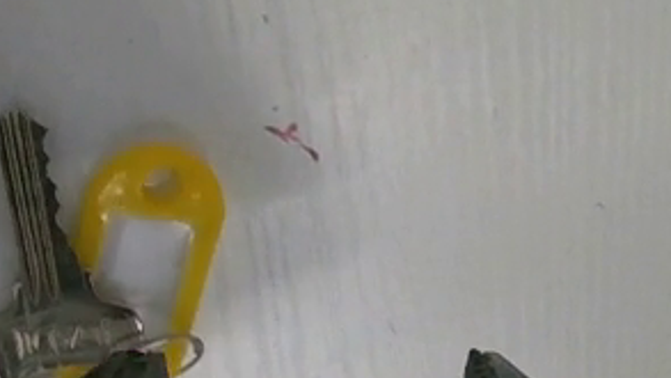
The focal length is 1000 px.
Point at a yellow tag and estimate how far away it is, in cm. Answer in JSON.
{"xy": [150, 205], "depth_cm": 15.9}
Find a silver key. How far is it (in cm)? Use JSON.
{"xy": [62, 328], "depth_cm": 16.3}
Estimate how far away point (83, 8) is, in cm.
14.0
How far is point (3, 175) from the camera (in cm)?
14.7
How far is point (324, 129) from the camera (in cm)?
16.6
